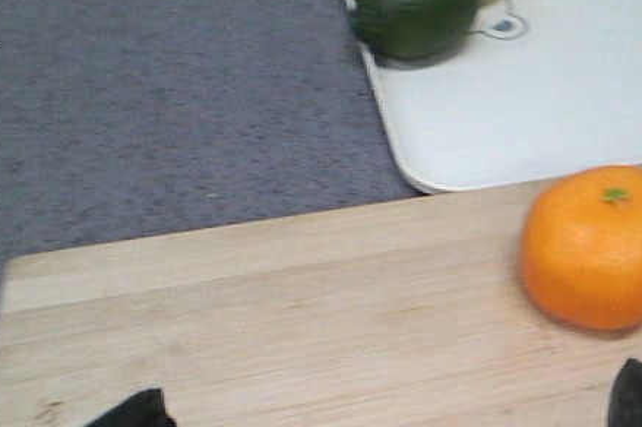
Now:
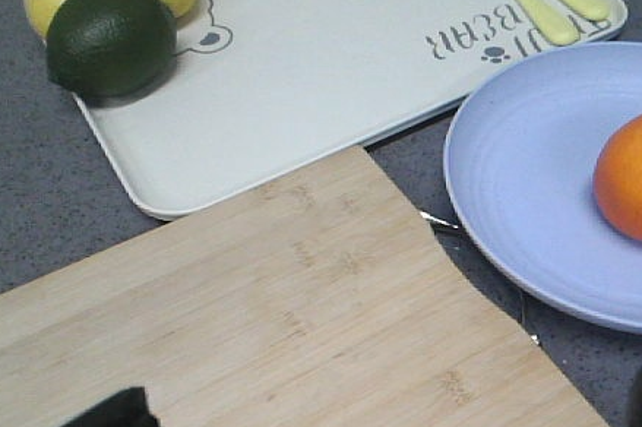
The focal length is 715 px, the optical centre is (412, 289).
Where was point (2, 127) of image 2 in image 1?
[284, 64]
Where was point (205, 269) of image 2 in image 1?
[459, 253]
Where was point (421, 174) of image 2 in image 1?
out of view
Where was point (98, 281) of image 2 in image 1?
[350, 235]
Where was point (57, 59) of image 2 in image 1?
[364, 7]
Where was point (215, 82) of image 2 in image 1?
[499, 68]
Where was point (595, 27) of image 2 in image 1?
out of view
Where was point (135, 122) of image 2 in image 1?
[411, 88]
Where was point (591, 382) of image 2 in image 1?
out of view
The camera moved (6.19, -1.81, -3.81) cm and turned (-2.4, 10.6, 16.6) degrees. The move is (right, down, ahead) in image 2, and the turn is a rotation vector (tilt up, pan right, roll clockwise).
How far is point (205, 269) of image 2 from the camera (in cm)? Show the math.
Match in image 1: (459, 253)
Lens distortion: small
Corrected for the turn = (459, 253) rotated by (2.4, -10.6, -16.6) degrees = (311, 230)
Disparity in x = 311 − 205 = 106 px
Pixels from centre = 311 − 412 = -101 px
Depth = (focal length × move right − pixels from centre × move ahead) ÷ disparity = (715 × 6.19 − (-101) × (-3.81)) ÷ 106 = (4425.85 − 384.81) ÷ 106 = 4041.04 ÷ 106 = 38.1 cm
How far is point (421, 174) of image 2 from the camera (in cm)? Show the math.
Match in image 1: out of view, so can't triangulate
Estimated depth ≈ 45.2 cm
